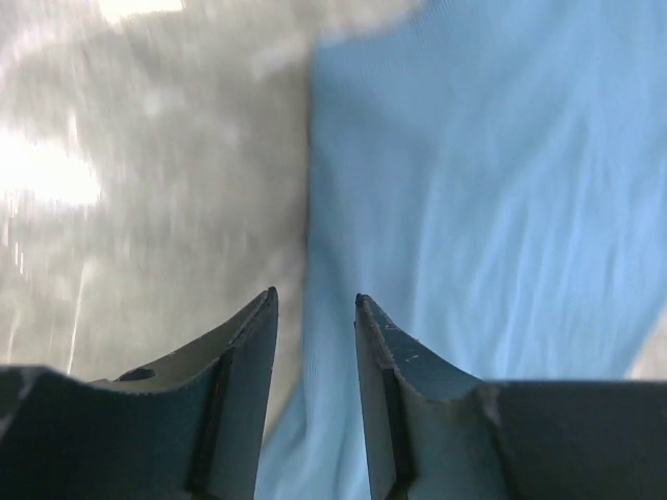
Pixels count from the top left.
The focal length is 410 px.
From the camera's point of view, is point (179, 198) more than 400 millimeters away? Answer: No
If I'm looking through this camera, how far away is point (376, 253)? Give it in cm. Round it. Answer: About 22 centimeters
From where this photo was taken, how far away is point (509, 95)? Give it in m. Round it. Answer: About 0.21 meters
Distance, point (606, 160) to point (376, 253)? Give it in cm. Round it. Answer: About 16 centimeters
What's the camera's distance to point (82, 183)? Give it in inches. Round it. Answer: About 6 inches
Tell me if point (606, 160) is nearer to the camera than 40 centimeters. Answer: Yes
